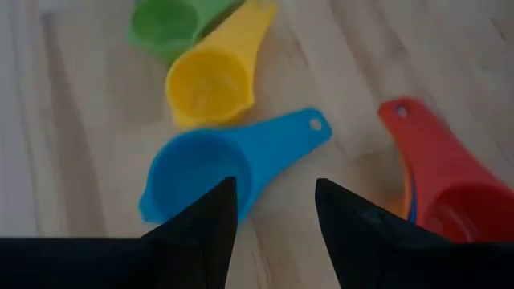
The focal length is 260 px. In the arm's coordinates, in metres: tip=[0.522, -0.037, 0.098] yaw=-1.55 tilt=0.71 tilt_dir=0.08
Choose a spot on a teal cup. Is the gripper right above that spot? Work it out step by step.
Teal cup: pixel (197, 173)
Going straight down, the gripper lands at: (279, 215)
Offset right in the image ≈ -0.059 m
Offset up in the image ≈ 0.027 m
Image right, in the arm's axes = (cos(yaw), sin(yaw)) = (cos(-1.55), sin(-1.55)) = (0.021, -1.000)
Image up, in the arm's axes = (-sin(yaw), cos(yaw)) = (1.000, 0.021)
Move = offset right × image right + offset up × image up = -0.059 × (0.021, -1.000) + 0.027 × (1.000, 0.021) = (0.026, 0.060) m
New position = tip + move = (0.522, -0.037) + (0.026, 0.060) = (0.548, 0.023) m
Distance to move = √(0.026² + 0.060²) = 0.065 m
Lined up (within 0.02 m)? 0.065 ≥ 0.02, so no
